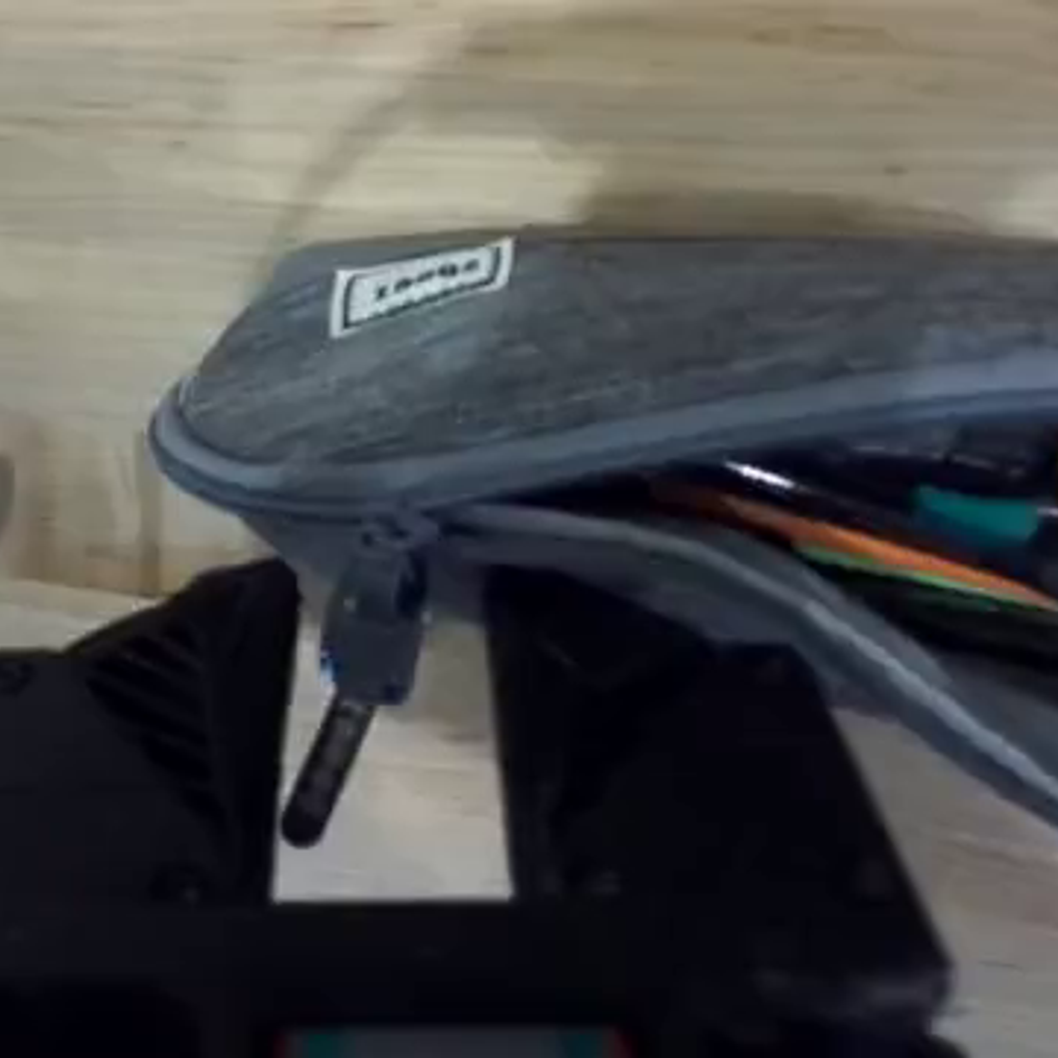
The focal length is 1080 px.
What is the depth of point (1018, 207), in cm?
22.5
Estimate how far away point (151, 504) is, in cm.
28.2
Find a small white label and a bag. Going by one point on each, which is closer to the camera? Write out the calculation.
Small white label: at (389, 289), depth ≈ 21.1 cm
Bag: at (448, 377), depth ≈ 18.0 cm
Comparison: 18.0 < 21.1
Closer: bag
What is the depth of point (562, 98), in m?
0.238
